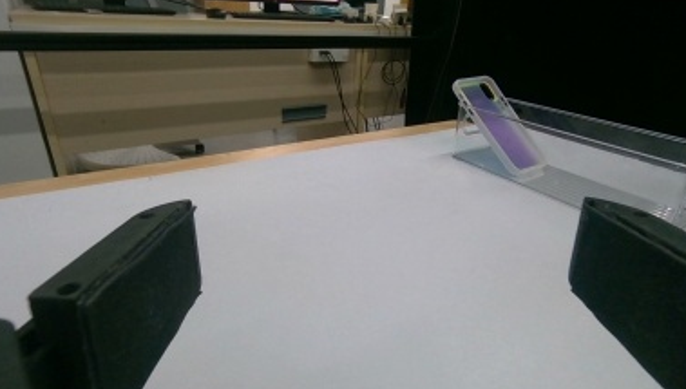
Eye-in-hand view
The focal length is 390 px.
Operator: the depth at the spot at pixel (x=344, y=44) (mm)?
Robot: 1264 mm
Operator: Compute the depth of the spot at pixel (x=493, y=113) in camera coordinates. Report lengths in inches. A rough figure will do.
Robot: 19 in
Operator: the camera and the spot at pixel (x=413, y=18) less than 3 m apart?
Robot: yes
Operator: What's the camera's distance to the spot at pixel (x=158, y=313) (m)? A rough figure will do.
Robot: 0.08 m
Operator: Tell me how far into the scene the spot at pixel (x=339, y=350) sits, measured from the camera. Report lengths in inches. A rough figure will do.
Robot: 9 in
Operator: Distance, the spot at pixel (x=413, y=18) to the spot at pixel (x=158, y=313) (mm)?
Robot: 1588 mm
